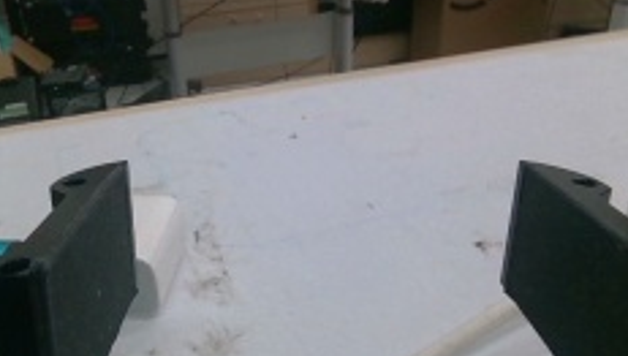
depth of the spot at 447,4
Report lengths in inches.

About 103.4 in

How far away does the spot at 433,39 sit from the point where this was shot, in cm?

About 273.9 cm

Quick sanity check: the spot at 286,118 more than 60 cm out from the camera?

No

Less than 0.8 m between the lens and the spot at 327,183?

Yes

